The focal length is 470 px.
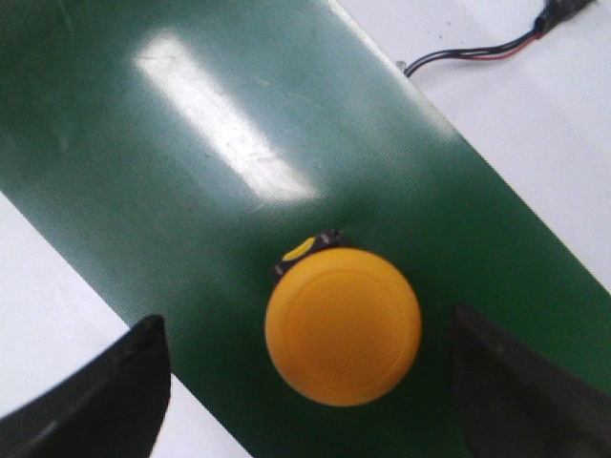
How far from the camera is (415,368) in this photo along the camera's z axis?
188mm

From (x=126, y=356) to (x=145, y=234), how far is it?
0.104 metres

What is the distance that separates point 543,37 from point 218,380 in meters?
0.242

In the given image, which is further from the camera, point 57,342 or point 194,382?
point 57,342

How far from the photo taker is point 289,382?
0.415ft

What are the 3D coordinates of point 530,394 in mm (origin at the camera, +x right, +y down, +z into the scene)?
(37, 29, 78)

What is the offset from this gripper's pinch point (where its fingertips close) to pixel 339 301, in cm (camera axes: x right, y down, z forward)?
(0.7, -1.0, 0.7)

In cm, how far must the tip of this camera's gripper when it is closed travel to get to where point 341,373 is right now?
1.3

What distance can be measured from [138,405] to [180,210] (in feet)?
0.338

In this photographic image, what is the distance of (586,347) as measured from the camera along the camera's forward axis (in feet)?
0.614

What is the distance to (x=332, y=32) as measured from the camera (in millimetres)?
188

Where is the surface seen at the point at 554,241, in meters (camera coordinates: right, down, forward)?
(0.099, 0.009, 0.187)

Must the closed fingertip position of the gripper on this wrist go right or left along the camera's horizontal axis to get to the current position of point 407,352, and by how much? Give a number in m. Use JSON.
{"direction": "right", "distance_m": 0.025}

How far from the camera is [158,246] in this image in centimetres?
19.0

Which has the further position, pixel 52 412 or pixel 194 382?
pixel 194 382

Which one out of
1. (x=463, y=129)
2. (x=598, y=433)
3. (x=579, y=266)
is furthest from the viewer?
(x=463, y=129)

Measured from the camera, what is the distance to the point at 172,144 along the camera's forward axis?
0.189m

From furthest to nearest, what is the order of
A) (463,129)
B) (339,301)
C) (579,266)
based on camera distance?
(463,129) → (579,266) → (339,301)

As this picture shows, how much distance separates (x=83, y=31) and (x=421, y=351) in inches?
7.33

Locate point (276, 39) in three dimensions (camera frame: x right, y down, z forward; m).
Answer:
(-0.011, -0.072, 0.190)

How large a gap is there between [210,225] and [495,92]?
0.173 meters

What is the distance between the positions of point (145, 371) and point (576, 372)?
16.9 cm

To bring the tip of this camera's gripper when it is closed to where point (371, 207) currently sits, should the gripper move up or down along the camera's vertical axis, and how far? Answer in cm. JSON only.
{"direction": "up", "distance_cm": 3.6}

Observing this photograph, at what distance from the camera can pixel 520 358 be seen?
88 mm

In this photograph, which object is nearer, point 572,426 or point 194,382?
point 572,426

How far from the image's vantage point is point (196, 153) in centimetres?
18.9

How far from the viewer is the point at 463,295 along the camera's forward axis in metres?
0.187
